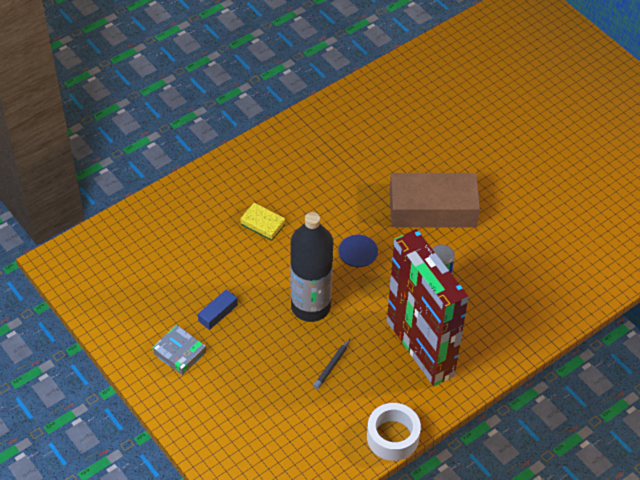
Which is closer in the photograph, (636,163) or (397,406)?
(397,406)

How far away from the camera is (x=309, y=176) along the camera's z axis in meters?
3.30

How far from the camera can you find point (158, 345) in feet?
9.78

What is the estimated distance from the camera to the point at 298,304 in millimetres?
3019

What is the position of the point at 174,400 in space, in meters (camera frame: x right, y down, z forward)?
(-0.302, 0.333, 2.935)

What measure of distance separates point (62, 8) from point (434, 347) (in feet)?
8.41

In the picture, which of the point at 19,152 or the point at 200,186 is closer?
the point at 200,186

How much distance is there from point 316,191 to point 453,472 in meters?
1.03

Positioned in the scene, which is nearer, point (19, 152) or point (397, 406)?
point (397, 406)

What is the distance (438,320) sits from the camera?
2.79 metres

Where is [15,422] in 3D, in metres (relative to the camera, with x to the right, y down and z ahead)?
(-0.850, 0.509, 3.943)

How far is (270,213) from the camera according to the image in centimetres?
320.0

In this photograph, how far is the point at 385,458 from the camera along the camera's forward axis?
9.372 feet

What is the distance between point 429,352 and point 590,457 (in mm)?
1187

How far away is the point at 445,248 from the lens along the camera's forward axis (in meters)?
3.01

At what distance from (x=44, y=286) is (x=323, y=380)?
658mm

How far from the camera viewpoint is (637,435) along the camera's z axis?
155.35 inches
